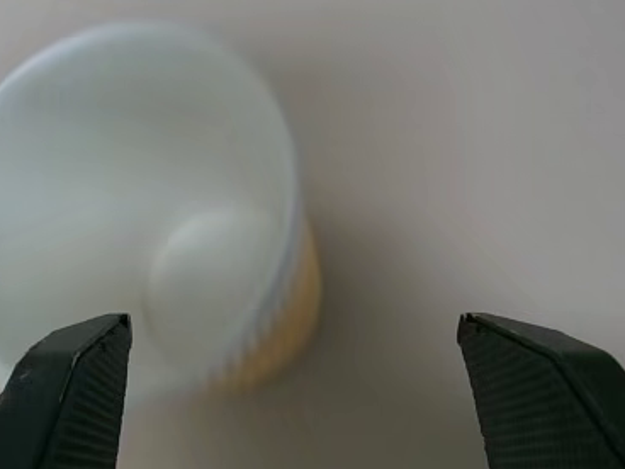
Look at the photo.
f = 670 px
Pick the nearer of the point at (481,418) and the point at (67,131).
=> That would be the point at (481,418).
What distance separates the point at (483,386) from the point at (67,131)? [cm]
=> Close to 10.5 cm.
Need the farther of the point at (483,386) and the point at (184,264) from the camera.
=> The point at (184,264) is further.
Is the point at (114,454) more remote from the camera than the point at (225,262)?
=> No.
